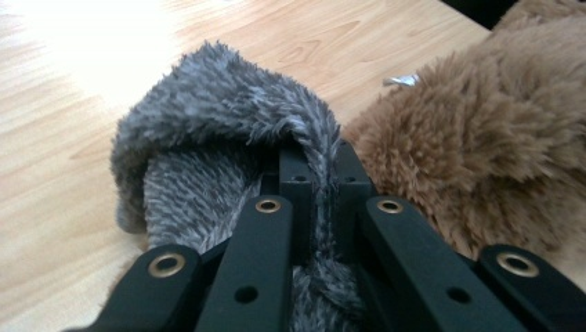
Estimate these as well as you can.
Question: Length of the straight line joining the surface at (x=123, y=241) and the grey fuzzy cloth at (x=223, y=125)? Give it in cm.
Answer: about 13.7 centimetres

Question: does the grey fuzzy cloth at (x=223, y=125) sit further than 5.7 centimetres away from the lens
Answer: yes

Question: How far off is the surface at (x=31, y=204) from whoever took this picture? Give it in cm.
Answer: about 18.9 centimetres

Question: How much is the distance from the surface at (x=31, y=204) to the surface at (x=271, y=96)? Give it in cm.
Answer: about 18.9 centimetres

